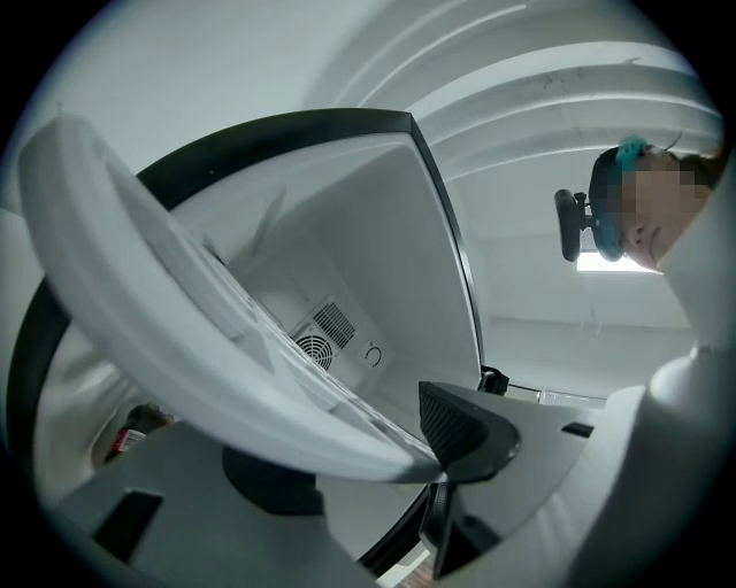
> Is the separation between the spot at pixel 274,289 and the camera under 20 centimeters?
no
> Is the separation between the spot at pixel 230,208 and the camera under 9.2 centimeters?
yes
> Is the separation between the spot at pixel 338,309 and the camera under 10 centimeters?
no
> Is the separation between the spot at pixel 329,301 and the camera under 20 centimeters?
no
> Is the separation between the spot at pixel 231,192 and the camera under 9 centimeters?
yes
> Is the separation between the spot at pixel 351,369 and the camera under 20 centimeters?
no
